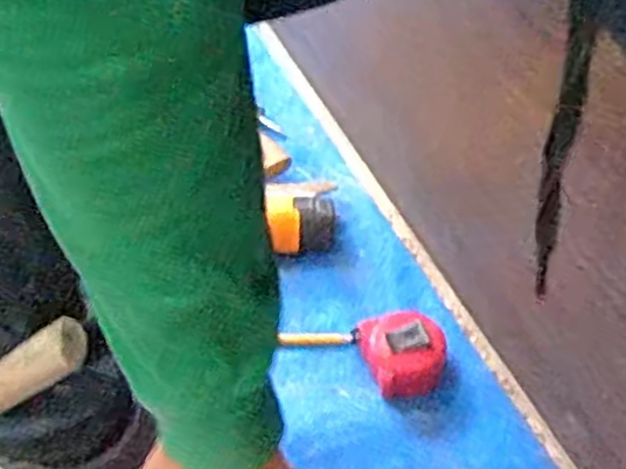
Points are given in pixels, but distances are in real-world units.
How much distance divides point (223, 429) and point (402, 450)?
0.916 feet

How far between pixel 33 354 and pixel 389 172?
42.4 centimetres

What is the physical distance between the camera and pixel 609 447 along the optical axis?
506 millimetres

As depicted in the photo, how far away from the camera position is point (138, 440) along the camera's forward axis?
541 millimetres

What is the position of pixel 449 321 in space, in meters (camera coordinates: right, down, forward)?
(0.116, 0.075, 0.670)

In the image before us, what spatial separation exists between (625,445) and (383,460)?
173 millimetres

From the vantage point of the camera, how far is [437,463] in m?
0.577

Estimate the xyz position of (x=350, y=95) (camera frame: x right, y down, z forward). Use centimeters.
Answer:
(3.7, -13.6, 77.4)

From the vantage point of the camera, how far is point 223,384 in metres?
0.335

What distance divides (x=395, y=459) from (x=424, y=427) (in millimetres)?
36

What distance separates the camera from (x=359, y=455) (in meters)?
0.587

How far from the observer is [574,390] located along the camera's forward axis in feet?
1.718

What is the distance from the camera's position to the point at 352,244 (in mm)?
740

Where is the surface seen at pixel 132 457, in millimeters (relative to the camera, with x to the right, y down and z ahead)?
(-128, 158, 541)

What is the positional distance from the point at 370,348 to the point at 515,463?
138mm

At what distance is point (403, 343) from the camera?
0.616 meters

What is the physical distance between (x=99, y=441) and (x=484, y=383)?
30.6 cm

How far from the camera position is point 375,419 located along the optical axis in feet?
2.003
